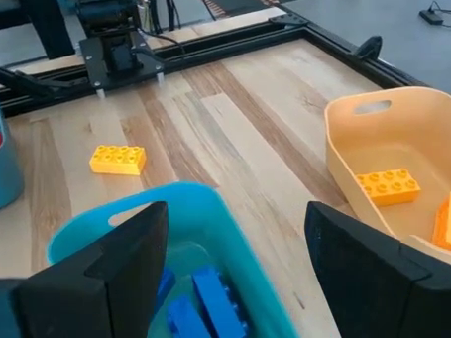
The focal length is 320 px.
Subtracting the camera distance of the blue block at (221,311) from that of the yellow brick at (116,160), is the result positive or negative? Answer: Positive.
In a horizontally flipped copy of this photo, is the yellow brick at (116,160) to the right or left of the blue block at (221,311)? Answer: Right.
Taking error as where the robot ended minus where it should be, in image x increasing rightward: if it should be at the yellow brick at (116,160) but ended at the blue block at (221,311), is the error positive or negative? Answer: Positive.
Would a depth camera at this viewpoint give the yellow brick at (116,160) a greater depth reading than the blue block at (221,311)? Answer: Yes.
